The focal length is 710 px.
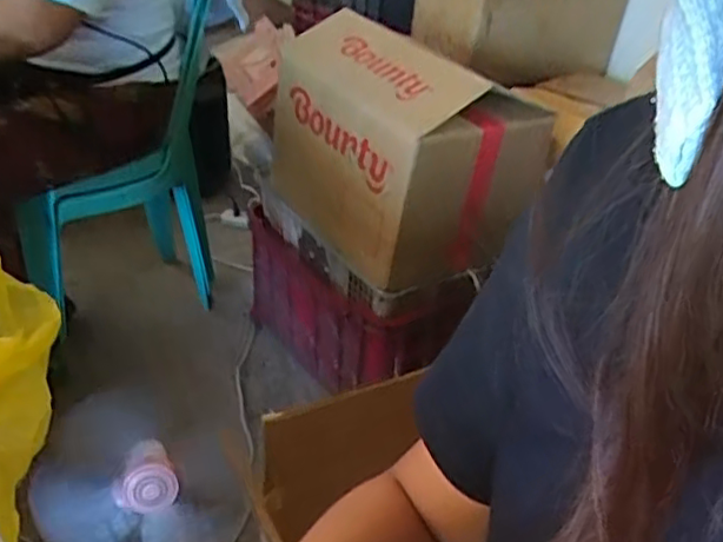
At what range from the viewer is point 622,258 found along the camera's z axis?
245mm

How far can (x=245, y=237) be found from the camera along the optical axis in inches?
78.23

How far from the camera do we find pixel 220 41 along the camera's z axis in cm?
197.1

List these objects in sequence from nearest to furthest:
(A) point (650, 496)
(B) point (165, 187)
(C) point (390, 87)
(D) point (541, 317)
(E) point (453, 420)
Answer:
1. (A) point (650, 496)
2. (D) point (541, 317)
3. (E) point (453, 420)
4. (C) point (390, 87)
5. (B) point (165, 187)

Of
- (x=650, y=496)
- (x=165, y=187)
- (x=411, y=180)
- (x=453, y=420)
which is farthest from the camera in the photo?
(x=165, y=187)

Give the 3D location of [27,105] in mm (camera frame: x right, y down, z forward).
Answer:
(-583, -289, 1240)

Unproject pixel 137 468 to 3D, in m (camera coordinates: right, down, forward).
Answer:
(-0.310, 0.272, 0.980)

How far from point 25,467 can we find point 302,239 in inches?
34.93

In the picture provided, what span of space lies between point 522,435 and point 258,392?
1.309m

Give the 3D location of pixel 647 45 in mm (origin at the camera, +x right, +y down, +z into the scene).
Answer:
(739, -584, 1856)

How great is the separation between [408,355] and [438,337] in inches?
2.77

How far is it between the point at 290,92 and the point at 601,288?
1.078m

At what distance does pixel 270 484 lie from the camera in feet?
3.021

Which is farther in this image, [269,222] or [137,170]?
[269,222]

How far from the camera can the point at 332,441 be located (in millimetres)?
904

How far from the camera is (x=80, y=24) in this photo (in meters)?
1.117

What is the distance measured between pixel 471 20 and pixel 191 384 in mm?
995

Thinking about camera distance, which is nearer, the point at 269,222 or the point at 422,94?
the point at 422,94

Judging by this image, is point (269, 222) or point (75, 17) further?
point (269, 222)

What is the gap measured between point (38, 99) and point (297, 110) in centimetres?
44.6

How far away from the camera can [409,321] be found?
4.191 feet

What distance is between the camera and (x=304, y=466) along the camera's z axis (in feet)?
2.935

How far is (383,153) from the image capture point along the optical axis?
1.119 meters
